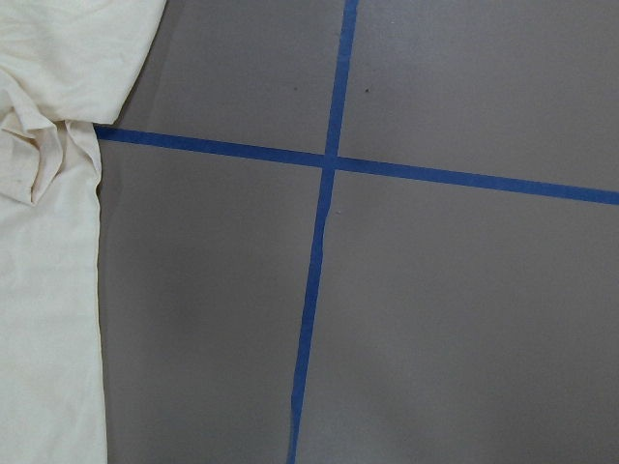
From the camera, how far is the spot at (364, 219) (centimetres)? A rough figure will do. Write numbers in words. Thirty-five centimetres
From the spot at (190, 340), how far is the spot at (364, 219) (centimetres)? A rough figure will do. Write numbers in words. Seventeen centimetres
The spot at (435, 257) — depth (centimetres)? A rough figure will do. Write numbers in words. Thirty-five centimetres
